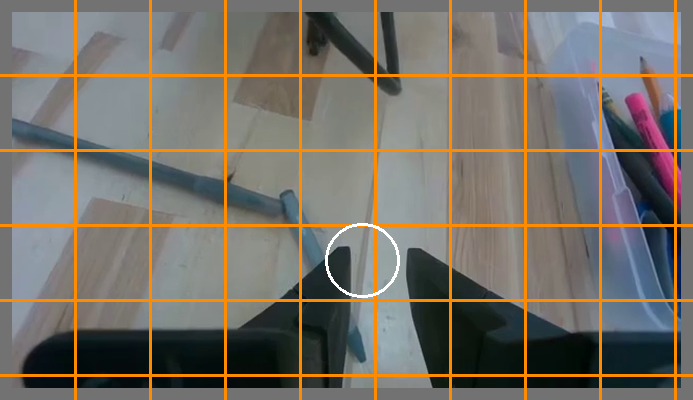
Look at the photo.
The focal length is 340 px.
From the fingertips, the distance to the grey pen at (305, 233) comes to 67 millimeters.
